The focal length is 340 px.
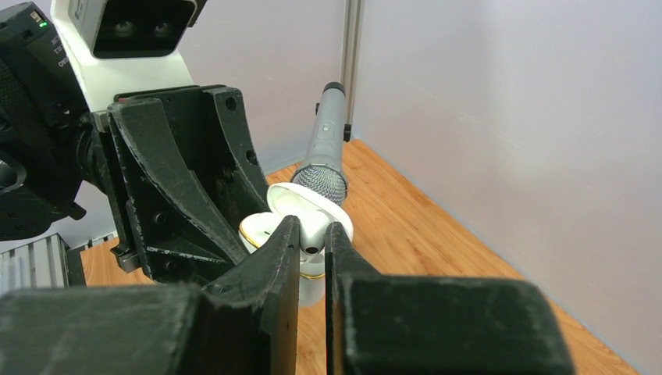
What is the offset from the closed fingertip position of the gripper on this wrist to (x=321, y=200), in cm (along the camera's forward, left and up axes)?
(1.3, -0.3, 1.1)

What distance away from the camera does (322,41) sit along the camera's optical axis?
30.65 inches

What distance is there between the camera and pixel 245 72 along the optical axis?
2.353 ft

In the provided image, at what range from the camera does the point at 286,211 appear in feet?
0.559

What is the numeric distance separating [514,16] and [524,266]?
0.452 metres

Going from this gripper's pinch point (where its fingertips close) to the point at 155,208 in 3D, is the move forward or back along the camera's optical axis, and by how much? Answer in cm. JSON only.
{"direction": "forward", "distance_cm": 2.3}

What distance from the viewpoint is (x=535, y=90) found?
51.6 centimetres

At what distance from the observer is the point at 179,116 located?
0.178 metres

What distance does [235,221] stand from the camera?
0.671 ft

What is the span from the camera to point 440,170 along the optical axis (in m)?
0.747

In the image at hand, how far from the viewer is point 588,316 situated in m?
0.579

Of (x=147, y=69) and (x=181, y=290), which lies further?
(x=147, y=69)

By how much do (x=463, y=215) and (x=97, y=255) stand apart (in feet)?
2.514

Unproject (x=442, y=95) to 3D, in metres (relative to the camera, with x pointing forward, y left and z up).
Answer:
(0.666, -0.228, 0.179)

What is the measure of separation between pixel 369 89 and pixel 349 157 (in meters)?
0.183

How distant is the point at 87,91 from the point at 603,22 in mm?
557

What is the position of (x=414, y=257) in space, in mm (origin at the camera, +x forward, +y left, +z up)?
(683, -176, -146)

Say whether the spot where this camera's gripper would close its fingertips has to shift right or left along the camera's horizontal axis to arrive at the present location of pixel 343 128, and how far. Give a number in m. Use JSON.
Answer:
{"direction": "right", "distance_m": 0.022}

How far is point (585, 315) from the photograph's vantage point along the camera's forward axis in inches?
22.89

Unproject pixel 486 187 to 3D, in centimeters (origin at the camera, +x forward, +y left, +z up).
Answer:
(65.8, -31.4, -0.3)

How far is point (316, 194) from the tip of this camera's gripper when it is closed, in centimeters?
2.2

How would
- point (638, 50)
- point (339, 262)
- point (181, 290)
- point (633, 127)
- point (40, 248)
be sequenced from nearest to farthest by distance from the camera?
point (181, 290), point (339, 262), point (638, 50), point (633, 127), point (40, 248)

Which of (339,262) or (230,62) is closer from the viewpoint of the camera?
(339,262)

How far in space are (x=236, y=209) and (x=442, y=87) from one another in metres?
0.576

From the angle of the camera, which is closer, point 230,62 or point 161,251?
point 161,251

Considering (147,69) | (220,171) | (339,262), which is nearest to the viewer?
(339,262)

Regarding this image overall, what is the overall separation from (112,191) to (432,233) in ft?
2.165
